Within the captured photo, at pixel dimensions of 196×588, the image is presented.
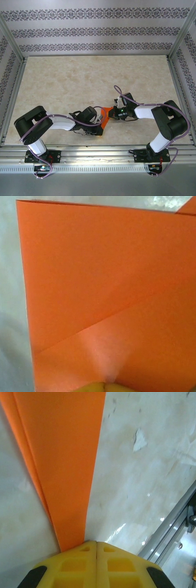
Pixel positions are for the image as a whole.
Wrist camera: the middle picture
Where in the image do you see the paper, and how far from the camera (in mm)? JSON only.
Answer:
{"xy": [144, 304], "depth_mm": 70}

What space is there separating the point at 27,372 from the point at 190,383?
97 mm

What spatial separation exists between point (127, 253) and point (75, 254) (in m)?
0.02

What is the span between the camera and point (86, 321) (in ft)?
0.29

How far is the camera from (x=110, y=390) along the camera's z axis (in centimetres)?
8.2

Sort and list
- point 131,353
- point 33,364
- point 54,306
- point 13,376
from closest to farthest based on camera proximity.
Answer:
1. point 131,353
2. point 54,306
3. point 33,364
4. point 13,376

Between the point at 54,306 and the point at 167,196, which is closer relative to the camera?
the point at 167,196

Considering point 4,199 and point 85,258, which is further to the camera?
point 4,199

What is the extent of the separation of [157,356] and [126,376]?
0.02 metres

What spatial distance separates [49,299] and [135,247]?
0.05 meters

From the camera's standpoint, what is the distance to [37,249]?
3.93 inches

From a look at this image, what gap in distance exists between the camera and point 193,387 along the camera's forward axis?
6.8 cm

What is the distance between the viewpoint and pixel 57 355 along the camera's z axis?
108 mm

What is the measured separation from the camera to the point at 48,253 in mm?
95

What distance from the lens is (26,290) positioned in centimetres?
11.4

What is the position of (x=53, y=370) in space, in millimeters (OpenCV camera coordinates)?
(-18, 31, 113)

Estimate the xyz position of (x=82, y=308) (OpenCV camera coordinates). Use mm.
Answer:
(-5, 5, 89)

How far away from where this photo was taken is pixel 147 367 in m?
0.07
